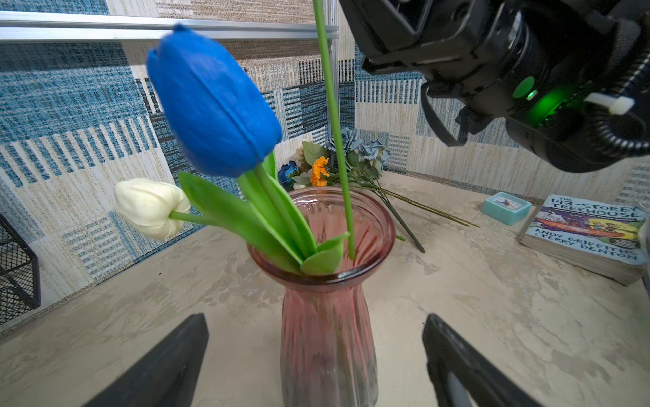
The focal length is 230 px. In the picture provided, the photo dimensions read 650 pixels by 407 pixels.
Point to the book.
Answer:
(591, 229)

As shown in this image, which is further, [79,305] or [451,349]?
[79,305]

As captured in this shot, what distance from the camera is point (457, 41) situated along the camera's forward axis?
0.364ft

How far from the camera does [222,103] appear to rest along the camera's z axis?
0.07 m

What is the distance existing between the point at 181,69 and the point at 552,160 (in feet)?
0.82

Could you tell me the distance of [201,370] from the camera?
288 millimetres

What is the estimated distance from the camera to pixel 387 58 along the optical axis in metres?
0.15

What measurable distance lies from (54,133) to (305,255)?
49.7cm

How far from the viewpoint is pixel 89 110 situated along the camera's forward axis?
1.286ft

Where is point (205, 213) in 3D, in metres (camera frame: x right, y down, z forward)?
(-0.056, 0.008, 0.119)

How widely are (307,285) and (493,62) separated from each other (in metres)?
0.17

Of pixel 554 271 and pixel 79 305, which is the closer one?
pixel 554 271

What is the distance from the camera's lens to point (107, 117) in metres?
0.41

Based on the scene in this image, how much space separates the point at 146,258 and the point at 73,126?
0.896 feet

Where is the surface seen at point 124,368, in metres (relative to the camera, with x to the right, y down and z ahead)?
(-0.245, 0.210, 0.298)

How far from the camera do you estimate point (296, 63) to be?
0.69 meters

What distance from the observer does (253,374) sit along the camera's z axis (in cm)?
27.8

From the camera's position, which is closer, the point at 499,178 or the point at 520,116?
the point at 520,116
